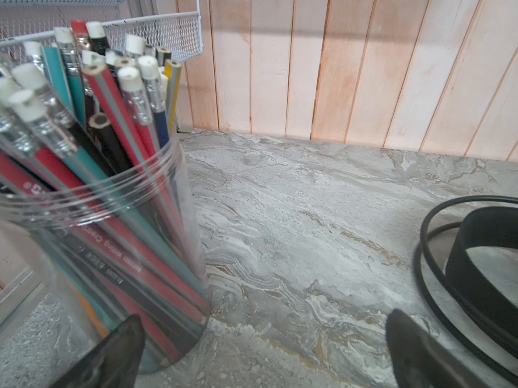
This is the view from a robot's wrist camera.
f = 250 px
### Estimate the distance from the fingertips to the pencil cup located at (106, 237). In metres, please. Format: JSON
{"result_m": 0.077}

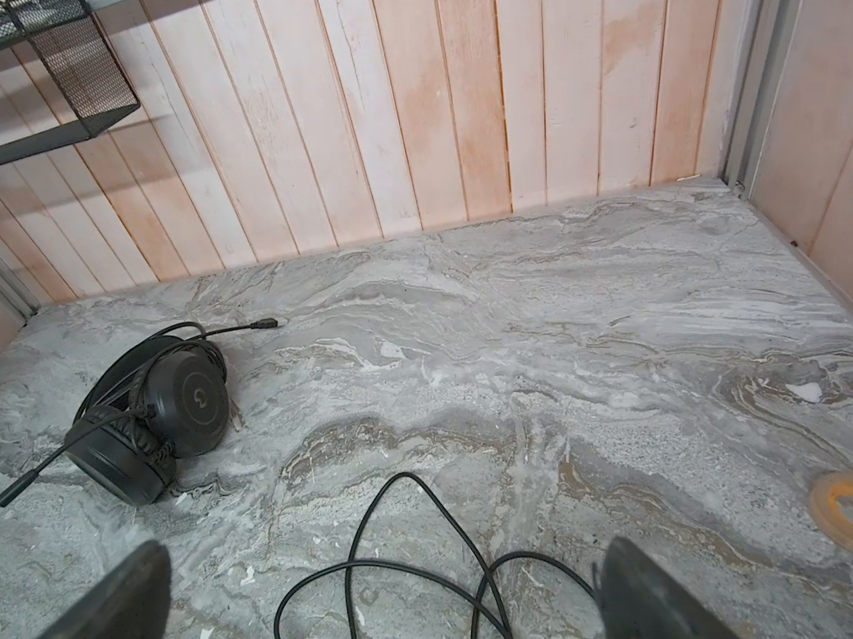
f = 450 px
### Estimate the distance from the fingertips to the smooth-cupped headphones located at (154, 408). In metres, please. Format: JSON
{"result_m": 0.388}

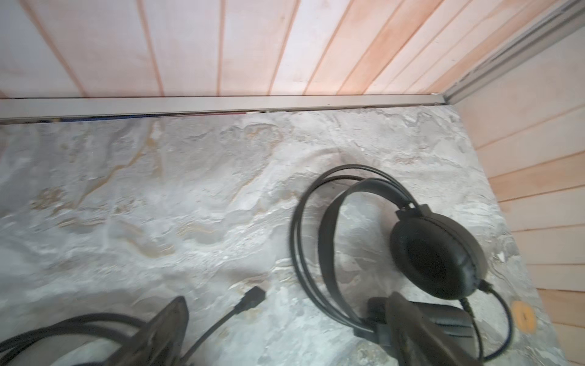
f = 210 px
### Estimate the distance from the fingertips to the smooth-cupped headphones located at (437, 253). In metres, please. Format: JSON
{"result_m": 0.225}

